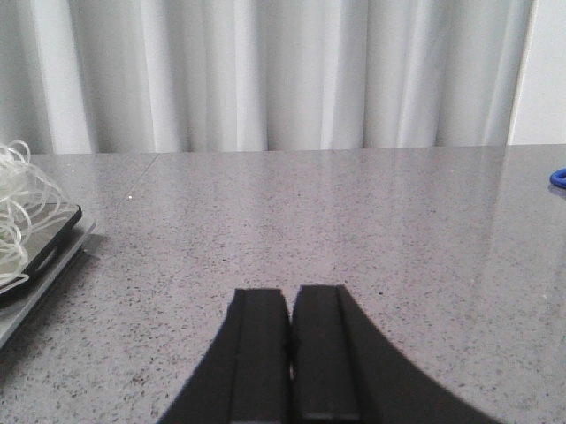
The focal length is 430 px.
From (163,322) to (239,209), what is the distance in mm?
199

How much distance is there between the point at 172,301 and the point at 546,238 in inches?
13.20

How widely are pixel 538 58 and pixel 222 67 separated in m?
0.493

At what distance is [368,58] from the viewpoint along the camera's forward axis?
2.265ft

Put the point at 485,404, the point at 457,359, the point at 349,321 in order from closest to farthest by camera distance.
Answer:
the point at 349,321 < the point at 485,404 < the point at 457,359

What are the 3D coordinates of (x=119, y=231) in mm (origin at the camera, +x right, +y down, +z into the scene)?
(-152, 28, 415)

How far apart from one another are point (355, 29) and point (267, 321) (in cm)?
64.4

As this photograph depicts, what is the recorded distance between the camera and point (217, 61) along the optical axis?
685mm

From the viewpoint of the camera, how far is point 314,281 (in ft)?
1.087

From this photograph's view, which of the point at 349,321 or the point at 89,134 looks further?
the point at 89,134

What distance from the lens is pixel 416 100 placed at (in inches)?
27.70

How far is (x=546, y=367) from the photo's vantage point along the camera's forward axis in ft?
0.808

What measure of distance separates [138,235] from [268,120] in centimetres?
36.8

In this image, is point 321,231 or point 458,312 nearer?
point 458,312

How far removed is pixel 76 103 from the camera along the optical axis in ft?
2.162

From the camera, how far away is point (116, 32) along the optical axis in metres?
0.656

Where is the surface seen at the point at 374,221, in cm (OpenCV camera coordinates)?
(9.5, 1.9, 43.7)

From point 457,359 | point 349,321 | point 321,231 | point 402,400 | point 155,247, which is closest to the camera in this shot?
point 402,400

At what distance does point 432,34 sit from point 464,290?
0.480 m

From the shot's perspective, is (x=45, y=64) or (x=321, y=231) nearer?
(x=321, y=231)

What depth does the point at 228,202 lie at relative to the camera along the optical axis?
0.487m

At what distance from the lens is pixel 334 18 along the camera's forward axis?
2.145ft

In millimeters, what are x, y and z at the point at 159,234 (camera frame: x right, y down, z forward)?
(-113, 31, 408)
